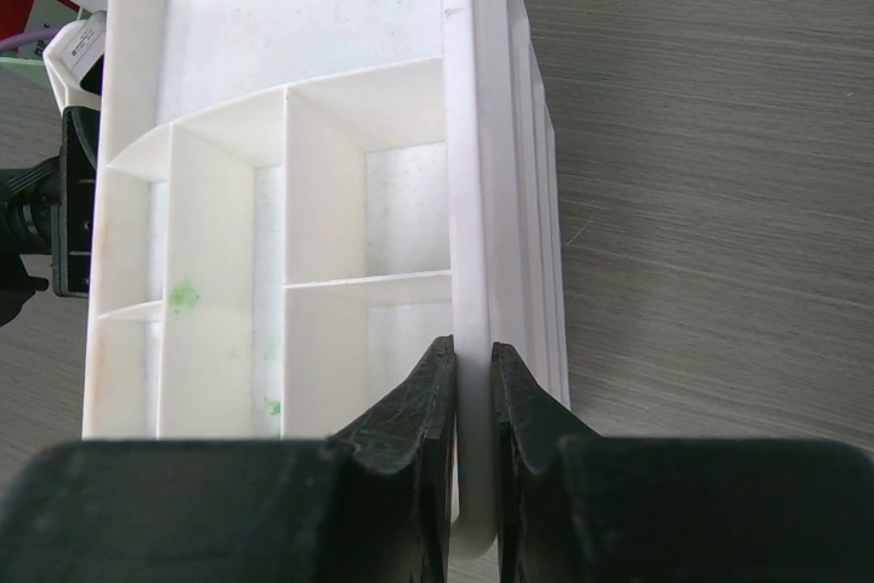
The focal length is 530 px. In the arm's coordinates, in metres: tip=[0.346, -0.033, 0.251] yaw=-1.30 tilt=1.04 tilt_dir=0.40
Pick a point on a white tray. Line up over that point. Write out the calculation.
White tray: pixel (325, 185)
Where the gripper would land: (552, 364)
Offset right in the image ≈ -0.065 m
Offset up in the image ≈ 0.065 m
Image right, in the arm's axes = (cos(yaw), sin(yaw)) = (cos(-1.30), sin(-1.30)) = (0.267, -0.964)
Image up, in the arm's axes = (-sin(yaw), cos(yaw)) = (0.964, 0.267)
Move = offset right · image right + offset up · image up = -0.065 · (0.267, -0.964) + 0.065 · (0.964, 0.267) = (0.045, 0.080) m
Goal = tip + move = (0.346, -0.033) + (0.045, 0.080) = (0.391, 0.047) m
Length of the move = √(0.045² + 0.080²) = 0.092 m
Lined up to begin with (within 0.02 m)? 0.092 ≥ 0.02, so no
